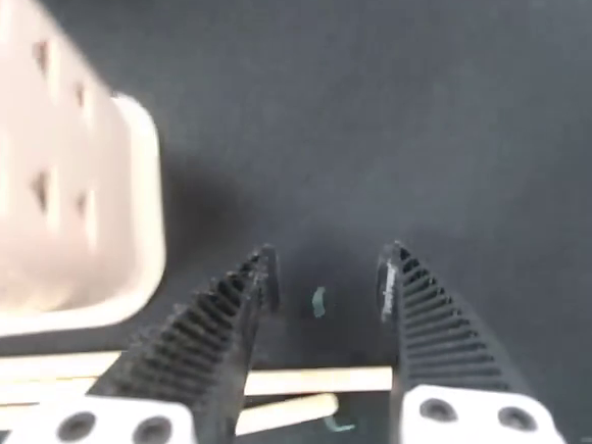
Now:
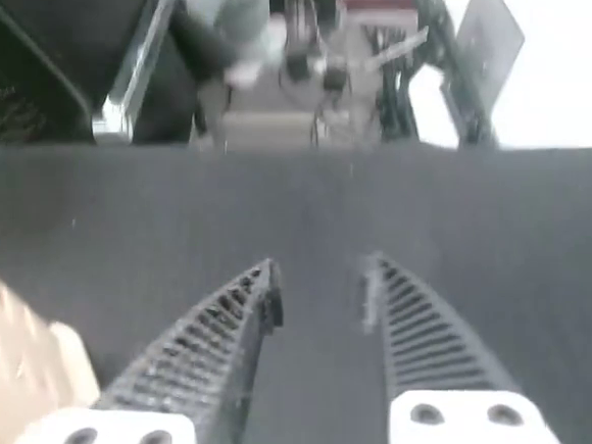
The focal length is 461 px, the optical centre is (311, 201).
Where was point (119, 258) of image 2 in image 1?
[241, 39]
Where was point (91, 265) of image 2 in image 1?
[203, 43]
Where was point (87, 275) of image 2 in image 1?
[199, 55]
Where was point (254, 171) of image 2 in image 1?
out of view
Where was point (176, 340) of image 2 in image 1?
on the gripper
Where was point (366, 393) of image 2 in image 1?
[567, 268]
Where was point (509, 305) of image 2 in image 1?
out of view
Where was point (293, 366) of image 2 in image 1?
[472, 219]
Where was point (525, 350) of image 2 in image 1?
out of view
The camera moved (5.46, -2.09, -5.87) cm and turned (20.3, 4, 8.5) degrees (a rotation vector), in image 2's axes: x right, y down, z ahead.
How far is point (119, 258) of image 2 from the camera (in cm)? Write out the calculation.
Same point in image 1: (241, 39)
Lens distortion: small
With the camera's turn undone = (241, 39) rotated by (-20.3, -4, -8.5) degrees = (202, 221)
Parallax in x = 202 - 119 = 83 px
Pixels from centre = 202 - 311 = -109 px
Depth = (focal length × move right - pixels from centre × move ahead) / parallax = (461 × 5.46 - (-109) × (-5.87)) / 83 = (2517.06 - 639.83) / 83 = 1877.23 / 83 = 22.6 cm
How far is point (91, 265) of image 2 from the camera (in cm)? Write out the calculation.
Same point in image 1: (203, 43)
Lens distortion: small
With the camera's turn undone = (203, 43) rotated by (-20.3, -4, -8.5) degrees = (165, 230)
Parallax in x = 165 - 91 = 74 px
Pixels from centre = 165 - 311 = -146 px
Depth = (focal length × move right - pixels from centre × move ahead) / parallax = (461 × 5.46 - (-146) × (-5.87)) / 74 = (2517.06 - 857.02) / 74 = 1660.04 / 74 = 22.4 cm
